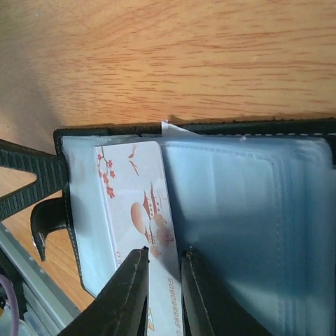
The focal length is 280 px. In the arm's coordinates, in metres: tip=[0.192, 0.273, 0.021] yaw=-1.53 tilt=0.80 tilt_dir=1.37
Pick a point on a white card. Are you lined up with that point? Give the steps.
White card: at (131, 204)
Spot straight below the gripper: (168, 261)
Offset right in the picture ≈ -0.020 m
Offset up in the picture ≈ 0.016 m
Picture right, in the arm's axes = (cos(yaw), sin(yaw)) = (cos(-1.53), sin(-1.53)) = (0.041, -0.999)
Picture up, in the arm's axes = (-sin(yaw), cos(yaw)) = (0.999, 0.041)
Move = offset right × picture right + offset up × picture up = -0.020 × (0.041, -0.999) + 0.016 × (0.999, 0.041) = (0.015, 0.021) m
New position = tip + move = (0.192, 0.273) + (0.015, 0.021) = (0.207, 0.294) m
Length of the move = √(0.015² + 0.021²) = 0.026 m
Lined up (within 0.02 m)? 0.026 ≥ 0.02, so no
